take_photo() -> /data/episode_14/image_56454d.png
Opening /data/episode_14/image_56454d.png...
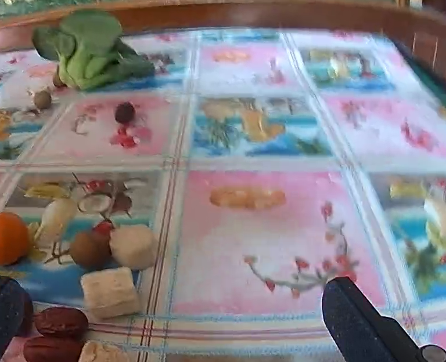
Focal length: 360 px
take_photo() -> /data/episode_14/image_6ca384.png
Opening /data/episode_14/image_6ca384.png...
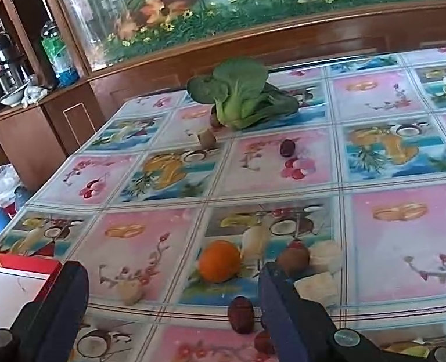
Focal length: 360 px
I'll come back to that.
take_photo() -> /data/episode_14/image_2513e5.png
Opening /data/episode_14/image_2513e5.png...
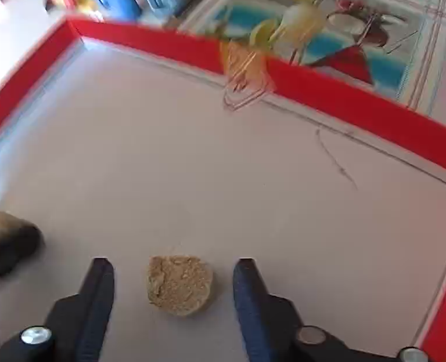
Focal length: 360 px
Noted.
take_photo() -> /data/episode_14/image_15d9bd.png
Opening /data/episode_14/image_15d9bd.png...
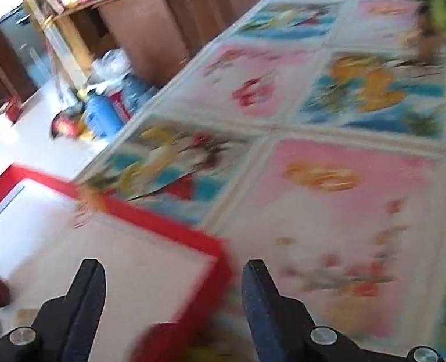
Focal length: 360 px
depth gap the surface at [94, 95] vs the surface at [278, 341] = 1.437 meters.
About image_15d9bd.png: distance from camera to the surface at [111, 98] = 1.611 meters.
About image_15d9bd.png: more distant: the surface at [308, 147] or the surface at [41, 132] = The surface at [41, 132].
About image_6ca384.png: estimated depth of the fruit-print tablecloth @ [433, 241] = 0.248 meters.
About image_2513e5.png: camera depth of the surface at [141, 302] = 0.130 meters.
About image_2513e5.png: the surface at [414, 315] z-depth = 0.109 meters.
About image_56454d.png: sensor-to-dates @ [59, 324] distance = 0.149 meters.
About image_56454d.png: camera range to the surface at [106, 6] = 1.054 meters.
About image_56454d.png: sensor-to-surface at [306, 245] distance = 0.212 meters.
